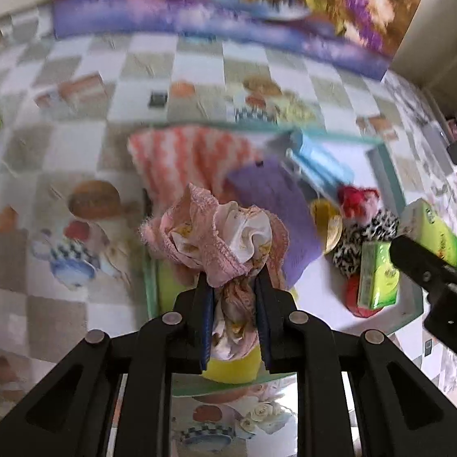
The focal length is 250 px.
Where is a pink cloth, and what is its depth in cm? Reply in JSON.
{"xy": [171, 158], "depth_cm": 17.7}
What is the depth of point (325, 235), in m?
0.22
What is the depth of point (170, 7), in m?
0.27
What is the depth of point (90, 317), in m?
0.17
